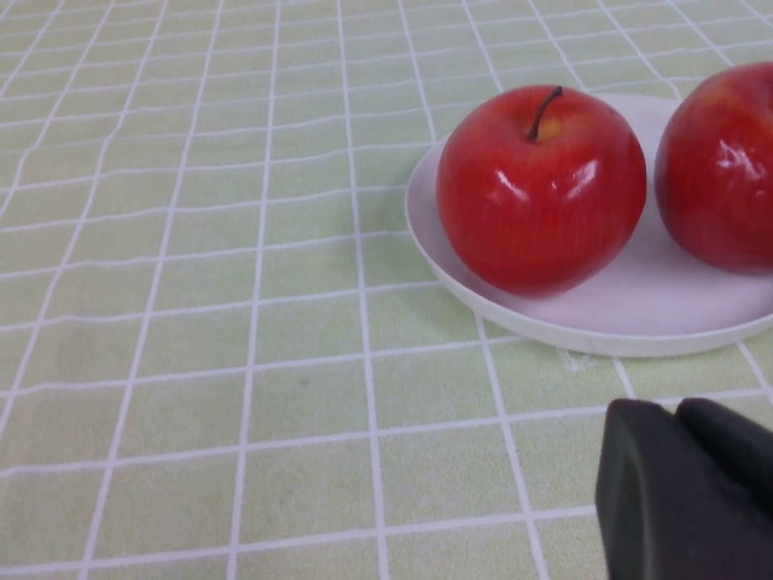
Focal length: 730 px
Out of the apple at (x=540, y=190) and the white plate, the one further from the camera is the white plate.
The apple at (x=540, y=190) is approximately 8.1 centimeters in width.
